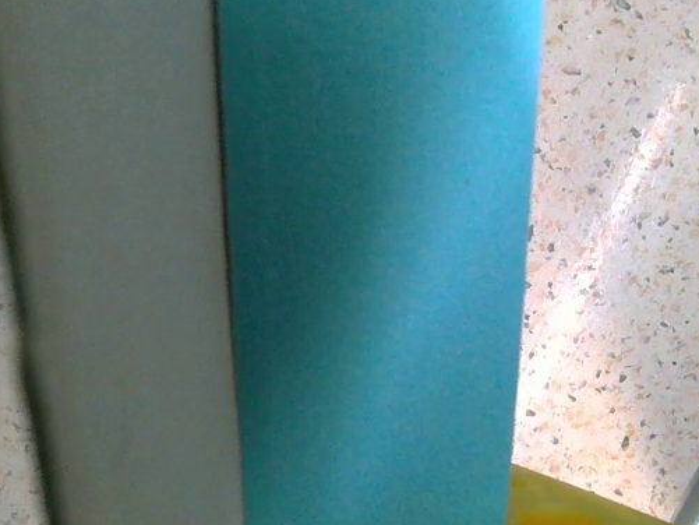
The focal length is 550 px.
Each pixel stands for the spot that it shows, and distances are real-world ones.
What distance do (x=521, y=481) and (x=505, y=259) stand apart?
0.038m

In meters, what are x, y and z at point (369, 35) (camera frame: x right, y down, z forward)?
(0.002, -0.020, 0.048)

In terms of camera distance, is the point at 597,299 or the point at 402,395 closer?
the point at 402,395

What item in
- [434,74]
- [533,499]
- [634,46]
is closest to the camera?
[434,74]

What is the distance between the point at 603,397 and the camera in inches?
7.47

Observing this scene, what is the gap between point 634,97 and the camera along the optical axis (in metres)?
0.178

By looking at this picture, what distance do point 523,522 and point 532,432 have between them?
0.447 ft

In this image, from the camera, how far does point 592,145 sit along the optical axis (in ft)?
0.592

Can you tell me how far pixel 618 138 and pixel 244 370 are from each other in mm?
172

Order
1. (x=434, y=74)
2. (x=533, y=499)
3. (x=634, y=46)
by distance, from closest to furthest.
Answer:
1. (x=434, y=74)
2. (x=533, y=499)
3. (x=634, y=46)

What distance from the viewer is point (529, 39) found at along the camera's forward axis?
0.050 meters

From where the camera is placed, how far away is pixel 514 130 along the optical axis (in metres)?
0.052

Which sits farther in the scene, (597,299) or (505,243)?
(597,299)

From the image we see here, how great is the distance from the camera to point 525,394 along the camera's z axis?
19.0cm

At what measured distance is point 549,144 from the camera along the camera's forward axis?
0.593 feet

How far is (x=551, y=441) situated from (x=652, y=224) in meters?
0.085

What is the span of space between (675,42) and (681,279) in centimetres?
8.0

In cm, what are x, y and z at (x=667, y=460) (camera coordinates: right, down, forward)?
(11.8, 7.3, 19.2)

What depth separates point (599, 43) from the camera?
0.177 metres

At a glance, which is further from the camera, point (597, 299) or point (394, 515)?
point (597, 299)

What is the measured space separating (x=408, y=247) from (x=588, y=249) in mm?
153

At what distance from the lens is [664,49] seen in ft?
0.580

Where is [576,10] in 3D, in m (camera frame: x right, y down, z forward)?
(0.074, -0.082, 0.176)
